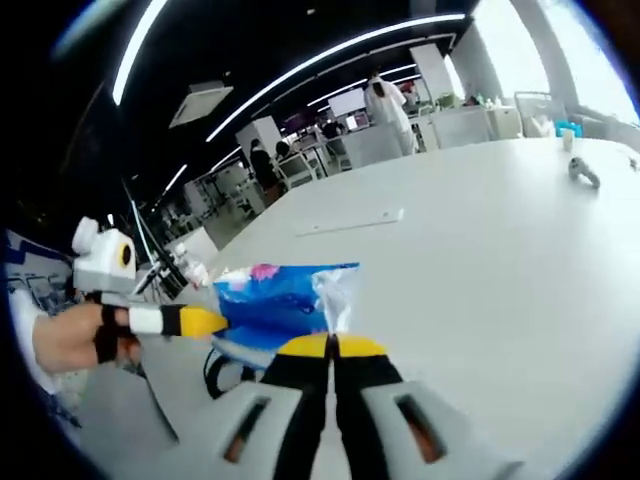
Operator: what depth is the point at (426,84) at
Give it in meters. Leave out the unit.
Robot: 3.41
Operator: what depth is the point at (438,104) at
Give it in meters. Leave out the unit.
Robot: 2.50
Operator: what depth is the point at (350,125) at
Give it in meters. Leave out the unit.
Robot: 3.03
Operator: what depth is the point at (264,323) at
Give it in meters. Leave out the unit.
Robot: 0.16
